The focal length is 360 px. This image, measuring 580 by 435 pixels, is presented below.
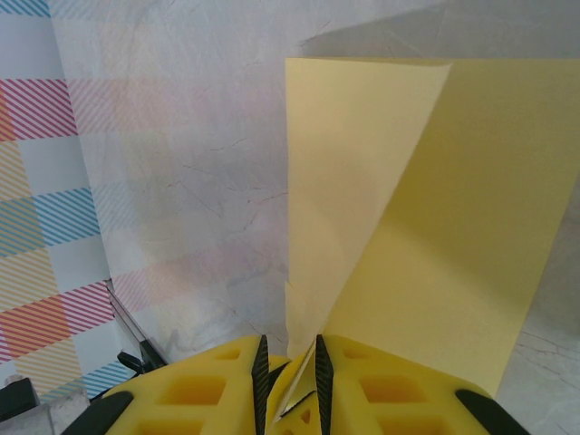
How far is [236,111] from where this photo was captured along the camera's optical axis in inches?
7.24

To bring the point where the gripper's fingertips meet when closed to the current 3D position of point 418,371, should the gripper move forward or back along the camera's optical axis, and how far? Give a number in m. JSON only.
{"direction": "back", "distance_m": 0.024}

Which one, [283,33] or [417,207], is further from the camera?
[283,33]

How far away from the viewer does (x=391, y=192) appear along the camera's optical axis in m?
0.117

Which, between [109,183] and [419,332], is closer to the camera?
[419,332]

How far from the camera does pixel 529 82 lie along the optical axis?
0.275 feet

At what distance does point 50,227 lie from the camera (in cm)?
57.6

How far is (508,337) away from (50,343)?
2.362 feet

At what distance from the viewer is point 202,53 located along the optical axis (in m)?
0.196

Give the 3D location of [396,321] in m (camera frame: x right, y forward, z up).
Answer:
(0.041, 0.131, -0.038)

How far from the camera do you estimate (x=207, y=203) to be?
0.780ft

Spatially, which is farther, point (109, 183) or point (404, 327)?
point (109, 183)

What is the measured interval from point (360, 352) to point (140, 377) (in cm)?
4.6

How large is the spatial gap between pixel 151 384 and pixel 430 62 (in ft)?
0.347

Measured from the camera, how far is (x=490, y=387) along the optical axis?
110mm

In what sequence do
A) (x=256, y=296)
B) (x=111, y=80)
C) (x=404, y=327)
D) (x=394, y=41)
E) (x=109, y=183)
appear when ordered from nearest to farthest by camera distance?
(x=394, y=41), (x=404, y=327), (x=256, y=296), (x=111, y=80), (x=109, y=183)

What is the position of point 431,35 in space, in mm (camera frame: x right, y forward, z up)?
(41, 99, 51)

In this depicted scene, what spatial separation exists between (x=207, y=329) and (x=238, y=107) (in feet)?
0.623

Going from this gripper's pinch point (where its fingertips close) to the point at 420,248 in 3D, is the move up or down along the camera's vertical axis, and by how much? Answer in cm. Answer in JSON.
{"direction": "up", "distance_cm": 2.5}

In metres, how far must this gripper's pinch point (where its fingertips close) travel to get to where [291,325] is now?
0.101

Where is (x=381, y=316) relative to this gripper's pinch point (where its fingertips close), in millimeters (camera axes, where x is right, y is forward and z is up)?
(35, 43, -2)

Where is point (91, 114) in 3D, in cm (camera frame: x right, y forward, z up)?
(-24.1, 43.7, 12.9)

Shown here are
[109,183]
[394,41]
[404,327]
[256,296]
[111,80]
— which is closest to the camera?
[394,41]

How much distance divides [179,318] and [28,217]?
378 millimetres

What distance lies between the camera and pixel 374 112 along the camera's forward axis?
115 millimetres

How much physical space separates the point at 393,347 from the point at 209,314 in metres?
0.180

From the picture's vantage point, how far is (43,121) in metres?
0.537
